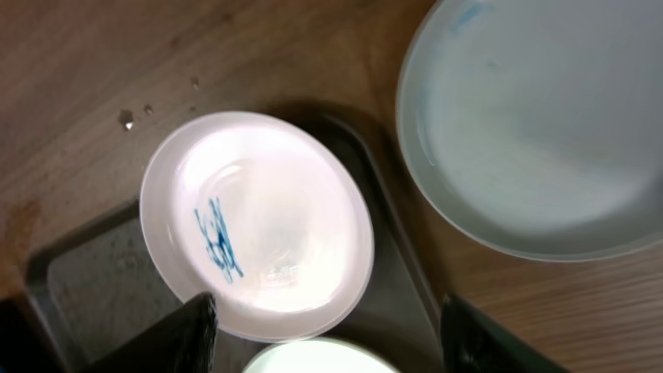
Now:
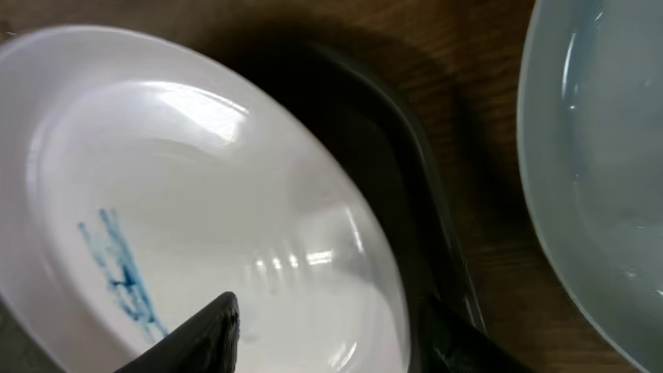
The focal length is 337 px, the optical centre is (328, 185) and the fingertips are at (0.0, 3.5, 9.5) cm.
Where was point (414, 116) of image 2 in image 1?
[364, 139]
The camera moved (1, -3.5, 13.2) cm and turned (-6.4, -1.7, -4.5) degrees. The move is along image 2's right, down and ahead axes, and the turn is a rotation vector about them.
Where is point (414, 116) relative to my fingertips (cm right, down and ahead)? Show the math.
In image 1: (364, 139)
Lens distortion: small
With the camera's turn undone = (364, 139) rotated by (6.4, 1.7, 4.5) degrees = (380, 103)
Disparity in x = 380 - 414 = -34 px
Pixels from centre = 380 - 328 = 52 px
Depth = (focal length × move right - pixels from centre × move ahead) / disparity = (337 × 1 - 52 × 13.2) / (-34) = (337 - 686.4) / (-34) = -349.4 / (-34) = 10.3 cm
Right of the camera = (x - centre x) × depth / focal length = (414 - 328) × 10.3 / 337 = 2.6 cm
Down from the camera = (y - centre y) × depth / focal length = (116 - 185) × 10.3 / 337 = -2.1 cm
From the fingertips = (right, down, depth) - fingertips = (2.6, -2.1, 10.3) - (0.0, 3.5, 9.5) = (2.6, -5.6, 0.8) cm
Would closing now pinch that exact spot? no
